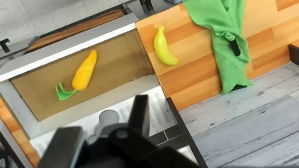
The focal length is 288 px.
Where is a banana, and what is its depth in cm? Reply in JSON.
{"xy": [163, 46], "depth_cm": 63.9}
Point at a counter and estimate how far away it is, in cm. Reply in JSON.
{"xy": [189, 77], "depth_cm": 69.2}
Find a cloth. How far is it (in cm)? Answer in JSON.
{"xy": [229, 23], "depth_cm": 64.1}
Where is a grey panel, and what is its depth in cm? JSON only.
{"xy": [254, 126], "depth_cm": 57.9}
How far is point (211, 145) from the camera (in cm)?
57.5
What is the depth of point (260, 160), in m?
0.502
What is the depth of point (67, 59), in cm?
70.0
